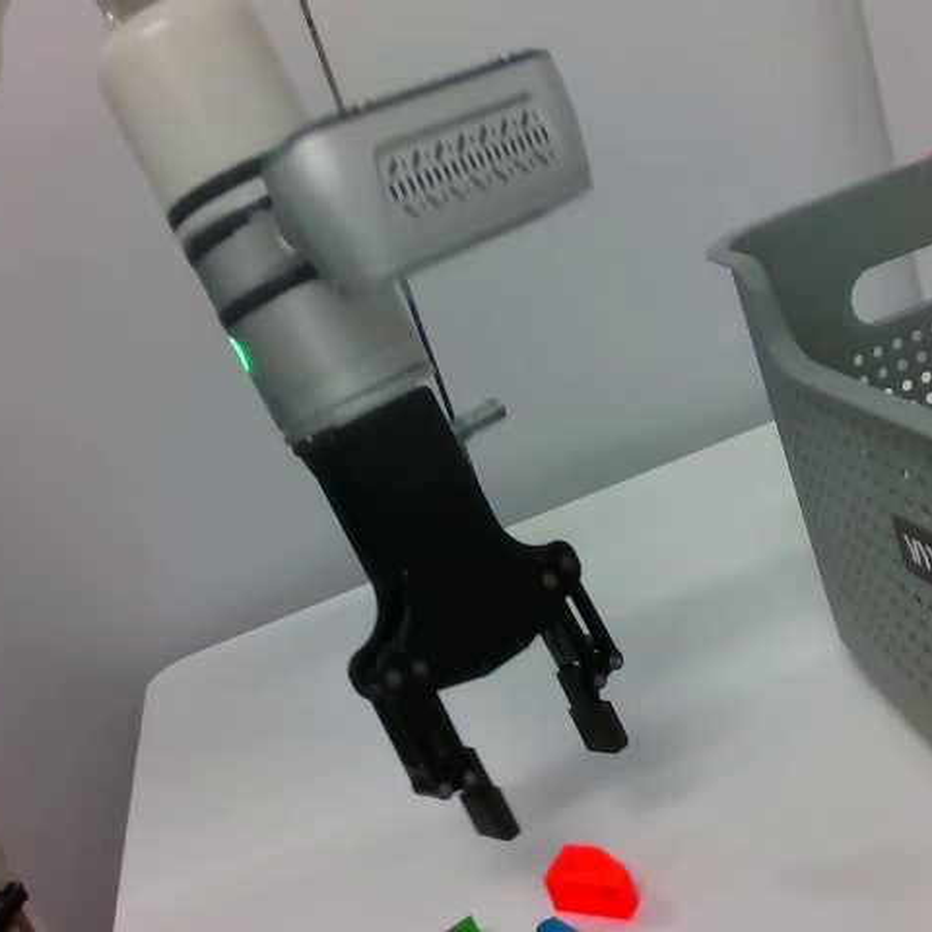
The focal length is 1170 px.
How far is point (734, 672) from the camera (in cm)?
55.8
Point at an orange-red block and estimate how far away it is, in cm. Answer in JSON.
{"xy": [593, 880], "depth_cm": 43.4}
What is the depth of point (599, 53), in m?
0.790
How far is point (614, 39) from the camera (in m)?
0.790
